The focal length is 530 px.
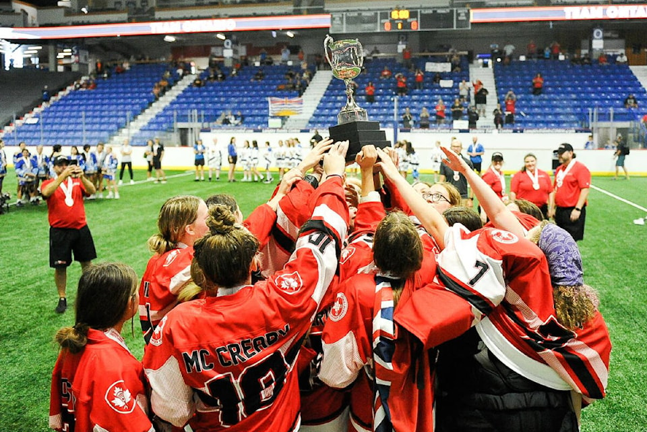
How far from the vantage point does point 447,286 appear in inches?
78.9

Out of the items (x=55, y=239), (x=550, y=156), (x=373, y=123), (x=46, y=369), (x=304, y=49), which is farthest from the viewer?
(x=304, y=49)

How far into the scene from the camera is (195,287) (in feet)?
8.00

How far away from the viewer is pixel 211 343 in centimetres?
192

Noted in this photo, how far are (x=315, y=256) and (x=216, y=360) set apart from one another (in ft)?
1.73

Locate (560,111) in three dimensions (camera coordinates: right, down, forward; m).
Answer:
(11.69, -5.14, 26.11)

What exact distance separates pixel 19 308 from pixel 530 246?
6413mm

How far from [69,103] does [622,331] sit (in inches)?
1365

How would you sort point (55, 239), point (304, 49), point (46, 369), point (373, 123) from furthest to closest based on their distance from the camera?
point (304, 49) → point (55, 239) → point (46, 369) → point (373, 123)

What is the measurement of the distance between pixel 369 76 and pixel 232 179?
46.8 feet

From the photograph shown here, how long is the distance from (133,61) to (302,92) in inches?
593

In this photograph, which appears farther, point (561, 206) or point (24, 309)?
point (561, 206)

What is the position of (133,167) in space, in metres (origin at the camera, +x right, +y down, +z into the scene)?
(-9.66, -2.48, 26.86)

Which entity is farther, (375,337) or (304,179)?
(304,179)

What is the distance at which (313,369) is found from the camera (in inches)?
93.3

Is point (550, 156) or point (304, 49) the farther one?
point (304, 49)

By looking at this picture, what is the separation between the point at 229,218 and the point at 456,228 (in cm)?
93

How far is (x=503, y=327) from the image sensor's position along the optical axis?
2.10 metres

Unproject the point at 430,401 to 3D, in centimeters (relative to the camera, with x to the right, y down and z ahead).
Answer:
(43, 74, 211)

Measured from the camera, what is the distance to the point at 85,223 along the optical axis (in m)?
6.57

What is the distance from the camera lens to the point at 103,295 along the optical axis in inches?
93.7

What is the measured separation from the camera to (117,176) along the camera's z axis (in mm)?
22266

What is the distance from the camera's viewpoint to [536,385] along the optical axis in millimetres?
2156
